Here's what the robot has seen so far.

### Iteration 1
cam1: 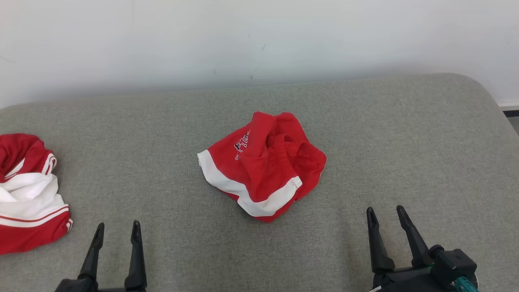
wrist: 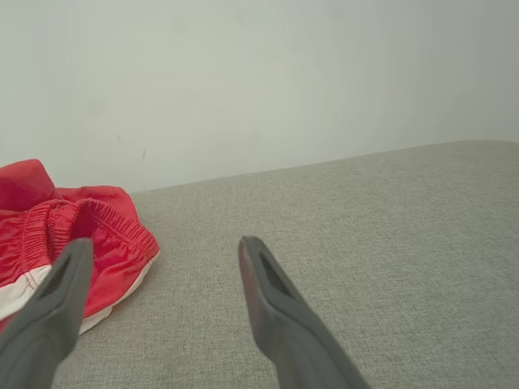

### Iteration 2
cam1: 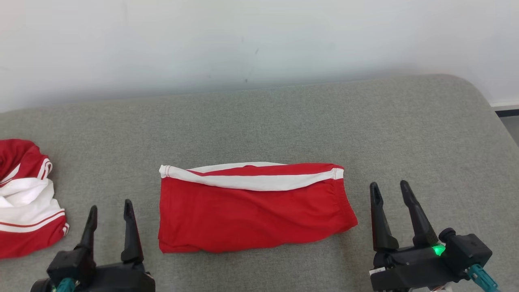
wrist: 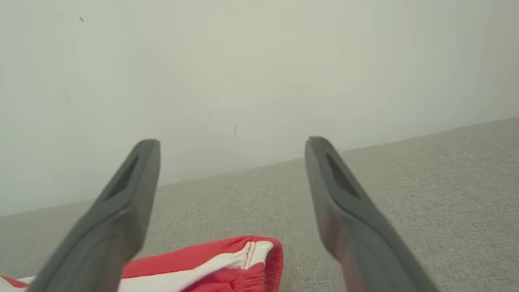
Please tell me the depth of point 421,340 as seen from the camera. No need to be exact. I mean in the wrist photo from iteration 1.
22 cm.
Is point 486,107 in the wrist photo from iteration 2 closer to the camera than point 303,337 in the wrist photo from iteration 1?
No.
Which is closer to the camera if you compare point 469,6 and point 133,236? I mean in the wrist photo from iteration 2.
Point 133,236.
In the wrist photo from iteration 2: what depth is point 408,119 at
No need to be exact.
59 cm.
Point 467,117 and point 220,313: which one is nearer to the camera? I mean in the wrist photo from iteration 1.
Point 220,313.
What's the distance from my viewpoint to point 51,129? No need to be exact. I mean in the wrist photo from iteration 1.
54 cm.
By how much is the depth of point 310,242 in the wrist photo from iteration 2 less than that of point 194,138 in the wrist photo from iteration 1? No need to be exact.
26 cm.
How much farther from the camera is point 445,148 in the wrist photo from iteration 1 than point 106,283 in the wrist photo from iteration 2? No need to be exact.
41 cm.
